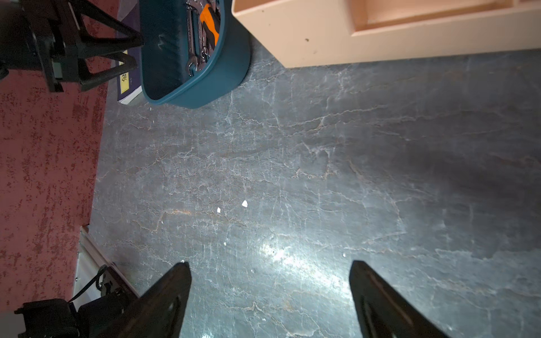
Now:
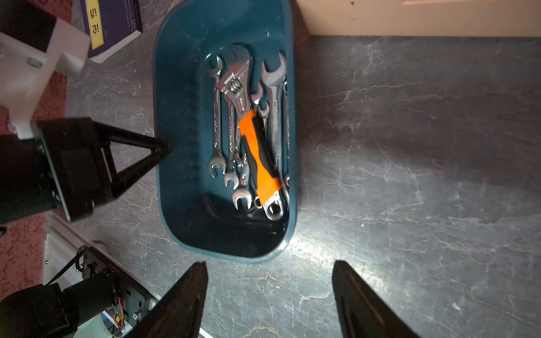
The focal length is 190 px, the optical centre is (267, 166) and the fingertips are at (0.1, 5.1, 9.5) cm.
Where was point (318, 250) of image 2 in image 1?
[301, 281]
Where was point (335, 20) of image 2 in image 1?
[301, 54]
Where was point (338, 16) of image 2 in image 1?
[302, 50]
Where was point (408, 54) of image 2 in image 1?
[376, 78]
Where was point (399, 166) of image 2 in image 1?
[377, 191]
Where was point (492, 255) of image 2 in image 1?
[492, 298]
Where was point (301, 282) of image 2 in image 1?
[287, 316]
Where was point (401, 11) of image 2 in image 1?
[355, 41]
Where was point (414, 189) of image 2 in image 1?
[395, 217]
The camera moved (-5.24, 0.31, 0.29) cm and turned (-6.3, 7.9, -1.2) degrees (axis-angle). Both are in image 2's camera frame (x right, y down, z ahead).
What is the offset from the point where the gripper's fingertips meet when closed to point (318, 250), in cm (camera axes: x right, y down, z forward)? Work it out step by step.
Match in image 1: (301, 281)
Lens distortion: small
With the camera's turn undone = (301, 281) rotated by (6.3, -7.9, 1.2) degrees = (271, 253)
Shift in x = 271 − 318 = -47 px
Pixels from centre = 271 − 267 = 4 px
Depth = (focal length × move right − pixels from centre × move ahead) ÷ shift = (190 × (-5.24) − 4 × 0.29) ÷ (-47) = (-995.6 − 1.16) ÷ (-47) = -996.76 ÷ (-47) = 21.2 cm
Right of the camera ≈ 5.7 cm
Down from the camera ≈ 8.7 cm
Offset = (right, down, depth) − fingertips = (5.7, 8.7, 21.2) − (0.1, 5.1, 9.5) = (5.6, 3.6, 11.7) cm
Between the fingers? no
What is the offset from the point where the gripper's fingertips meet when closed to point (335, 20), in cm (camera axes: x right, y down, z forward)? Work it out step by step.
Match in image 1: (301, 54)
Lens distortion: small
With the camera's turn undone = (301, 54) rotated by (6.3, -7.9, 1.2) degrees = (279, 27)
Shift in x = 279 − 335 = -56 px
Pixels from centre = 279 − 267 = 12 px
Depth = (focal length × move right − pixels from centre × move ahead) ÷ shift = (190 × (-5.24) − 12 × 0.29) ÷ (-56) = (-995.6 − 3.48) ÷ (-56) = -999.08 ÷ (-56) = 17.8 cm
Right of the camera ≈ 6.4 cm
Down from the camera ≈ -12.8 cm
Offset = (right, down, depth) − fingertips = (6.4, -12.8, 17.8) − (0.1, 5.1, 9.5) = (6.3, -17.9, 8.3) cm
Between the fingers? no
